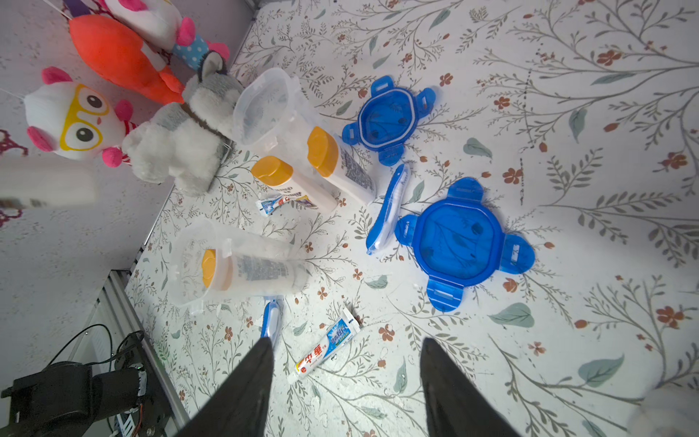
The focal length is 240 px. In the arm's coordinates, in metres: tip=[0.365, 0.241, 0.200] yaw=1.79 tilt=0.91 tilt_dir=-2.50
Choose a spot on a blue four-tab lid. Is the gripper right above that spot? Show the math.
Blue four-tab lid: pixel (457, 239)
Going straight down, the gripper lands at: (433, 325)
Gap right in the image: about 0.033 m
Gap up in the image: about 0.080 m
Image right, in the arm's axes = (cos(yaw), sin(yaw)) = (cos(1.79), sin(1.79)) = (-0.217, 0.976)
Image up, in the arm's axes = (-sin(yaw), cos(yaw)) = (-0.976, -0.217)
Move = gap right * image right + gap up * image up = 0.033 * (-0.217, 0.976) + 0.080 * (-0.976, -0.217) = (-0.085, 0.015) m
Target = tip + move = (0.365, 0.241) + (-0.085, 0.015) = (0.280, 0.256) m
Distance to move = sqrt((-0.085)^2 + 0.015^2) = 0.086 m
Lined up (within 0.02 m)? 0.086 >= 0.02, so no
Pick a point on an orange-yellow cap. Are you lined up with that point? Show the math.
Orange-yellow cap: pixel (324, 152)
Going straight down, the gripper lands at: (433, 325)
Gap right in the image: about -0.059 m
Gap up in the image: about 0.137 m
Image right, in the arm's axes = (cos(yaw), sin(yaw)) = (cos(1.79), sin(1.79)) = (-0.217, 0.976)
Image up, in the arm's axes = (-sin(yaw), cos(yaw)) = (-0.976, -0.217)
Move = gap right * image right + gap up * image up = -0.059 * (-0.217, 0.976) + 0.137 * (-0.976, -0.217) = (-0.121, -0.087) m
Target = tip + move = (0.365, 0.241) + (-0.121, -0.087) = (0.244, 0.154) m
Distance to move = sqrt((-0.121)^2 + (-0.087)^2) = 0.149 m
Lined up (within 0.02 m)? 0.149 >= 0.02, so no
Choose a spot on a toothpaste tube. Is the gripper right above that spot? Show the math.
Toothpaste tube: pixel (338, 335)
Going straight down, the gripper lands at: (433, 325)
Gap right in the image: about -0.107 m
Gap up in the image: about -0.014 m
Image right, in the arm's axes = (cos(yaw), sin(yaw)) = (cos(1.79), sin(1.79)) = (-0.217, 0.976)
Image up, in the arm's axes = (-sin(yaw), cos(yaw)) = (-0.976, -0.217)
Move = gap right * image right + gap up * image up = -0.107 * (-0.217, 0.976) + (-0.014) * (-0.976, -0.217) = (0.037, -0.101) m
Target = tip + move = (0.365, 0.241) + (0.037, -0.101) = (0.402, 0.140) m
Distance to move = sqrt(0.037^2 + (-0.101)^2) = 0.108 m
Lined up (within 0.02 m)? 0.108 >= 0.02, so no
